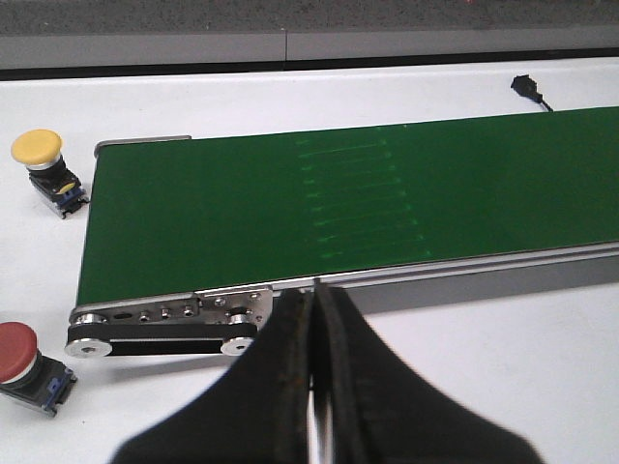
Let me know the depth of the green conveyor belt.
about 0.364 m
Let me know the depth of the red button at 17,338.
about 0.292 m
Let me know the depth of the yellow button at 35,147.
about 0.390 m
I'm about to grab the yellow button at 35,147. How wide is it?
about 0.038 m
